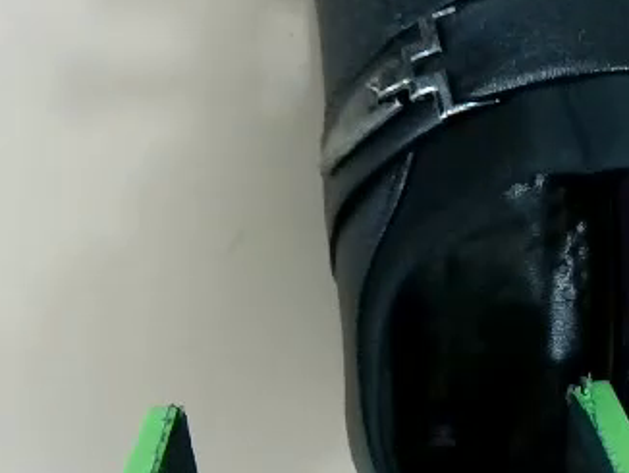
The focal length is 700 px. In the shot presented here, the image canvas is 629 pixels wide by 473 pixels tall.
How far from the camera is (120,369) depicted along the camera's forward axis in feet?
0.717

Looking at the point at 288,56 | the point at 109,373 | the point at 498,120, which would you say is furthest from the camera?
the point at 109,373

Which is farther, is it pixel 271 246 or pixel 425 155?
pixel 271 246

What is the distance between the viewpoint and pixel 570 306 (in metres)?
0.137

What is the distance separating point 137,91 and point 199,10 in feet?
0.094

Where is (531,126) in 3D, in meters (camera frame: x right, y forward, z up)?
(0.035, 0.108, 0.018)

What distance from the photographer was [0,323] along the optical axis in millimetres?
213

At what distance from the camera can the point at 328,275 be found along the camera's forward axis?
0.685ft

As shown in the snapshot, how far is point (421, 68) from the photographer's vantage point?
120 mm

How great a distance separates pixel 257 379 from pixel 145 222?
2.42 inches

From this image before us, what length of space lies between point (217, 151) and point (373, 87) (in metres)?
0.079

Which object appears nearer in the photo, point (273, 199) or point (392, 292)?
point (392, 292)

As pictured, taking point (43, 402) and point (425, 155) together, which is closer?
point (425, 155)

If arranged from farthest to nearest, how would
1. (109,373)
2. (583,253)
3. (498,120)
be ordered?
(109,373)
(583,253)
(498,120)

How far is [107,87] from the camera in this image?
0.619ft

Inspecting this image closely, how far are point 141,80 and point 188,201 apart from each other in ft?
0.123

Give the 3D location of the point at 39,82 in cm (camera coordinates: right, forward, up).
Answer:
(-8.0, 18.8, 4.4)

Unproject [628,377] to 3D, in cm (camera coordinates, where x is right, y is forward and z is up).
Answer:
(6.8, 13.9, -3.1)

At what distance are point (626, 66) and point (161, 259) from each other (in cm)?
14.5

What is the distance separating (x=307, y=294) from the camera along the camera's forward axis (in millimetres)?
211

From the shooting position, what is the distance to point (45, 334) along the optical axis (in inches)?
8.43

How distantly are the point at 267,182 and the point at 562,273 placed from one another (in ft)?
0.305

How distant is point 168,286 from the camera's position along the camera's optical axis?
0.686ft
